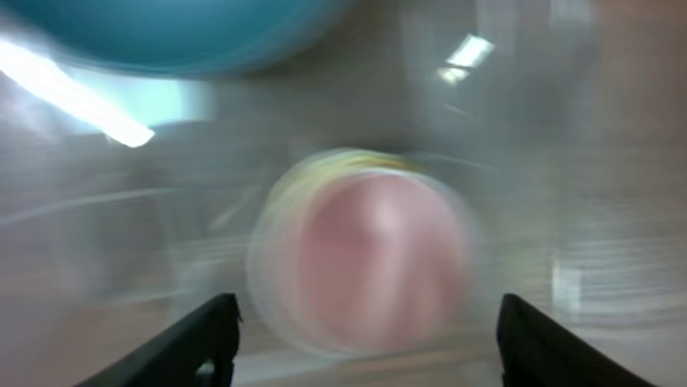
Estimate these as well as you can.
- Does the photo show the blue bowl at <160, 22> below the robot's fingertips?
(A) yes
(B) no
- (B) no
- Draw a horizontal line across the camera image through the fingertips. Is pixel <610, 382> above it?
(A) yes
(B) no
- (B) no
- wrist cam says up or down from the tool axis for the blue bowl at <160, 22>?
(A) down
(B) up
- (B) up
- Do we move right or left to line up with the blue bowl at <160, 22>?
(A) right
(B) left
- (B) left
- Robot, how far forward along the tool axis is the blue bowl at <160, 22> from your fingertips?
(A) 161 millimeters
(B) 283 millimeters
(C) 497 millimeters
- (A) 161 millimeters
